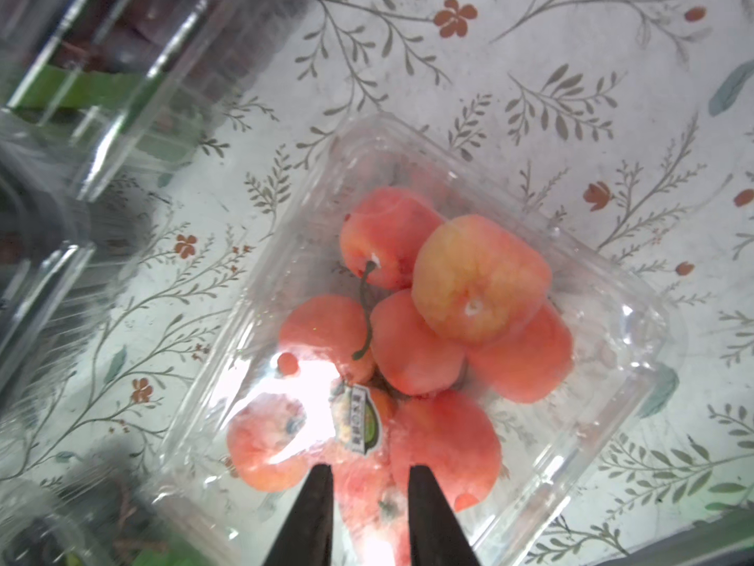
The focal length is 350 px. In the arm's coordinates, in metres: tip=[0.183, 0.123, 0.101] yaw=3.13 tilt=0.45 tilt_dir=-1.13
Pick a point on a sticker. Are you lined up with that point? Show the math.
Sticker: at (356, 422)
Going straight down, the gripper lands at: (398, 412)
Gap right in the image: about -0.016 m
Gap up in the image: about -0.004 m
Image right, in the arm's axes = (cos(yaw), sin(yaw)) = (cos(3.13), sin(3.13)) = (-1.000, 0.012)
Image up, in the arm's axes = (-sin(yaw), cos(yaw)) = (-0.012, -1.000)
Move = gap right * image right + gap up * image up = -0.016 * (-1.000, 0.012) + (-0.004) * (-0.012, -1.000) = (0.016, 0.004) m
Target = tip + move = (0.183, 0.123) + (0.016, 0.004) = (0.199, 0.127) m
Distance to move = sqrt(0.016^2 + 0.004^2) = 0.016 m
Lined up (within 0.02 m)? 0.016 < 0.02, so yes
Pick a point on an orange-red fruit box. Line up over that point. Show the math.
Orange-red fruit box: at (634, 326)
Going straight down, the gripper lands at: (398, 412)
Gap right in the image: about 0.107 m
Gap up in the image: about 0.029 m
Image right, in the arm's axes = (cos(yaw), sin(yaw)) = (cos(3.13), sin(3.13)) = (-1.000, 0.012)
Image up, in the arm's axes = (-sin(yaw), cos(yaw)) = (-0.012, -1.000)
Move = gap right * image right + gap up * image up = 0.107 * (-1.000, 0.012) + 0.029 * (-0.012, -1.000) = (-0.107, -0.028) m
Target = tip + move = (0.183, 0.123) + (-0.107, -0.028) = (0.076, 0.095) m
Distance to move = sqrt((-0.107)^2 + (-0.028)^2) = 0.111 m
Lined up before the move (within 0.02 m)? 0.111 >= 0.02, so no
